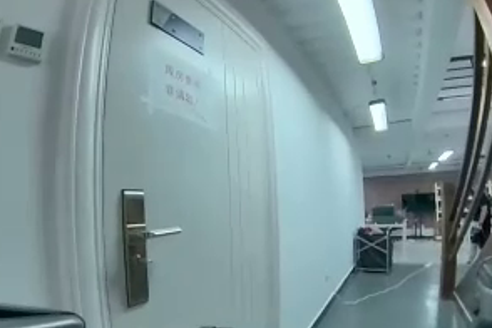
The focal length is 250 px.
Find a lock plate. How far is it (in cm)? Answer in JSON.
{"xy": [134, 248], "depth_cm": 67.7}
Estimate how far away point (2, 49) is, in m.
0.405
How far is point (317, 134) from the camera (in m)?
2.163
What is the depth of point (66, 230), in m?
0.528
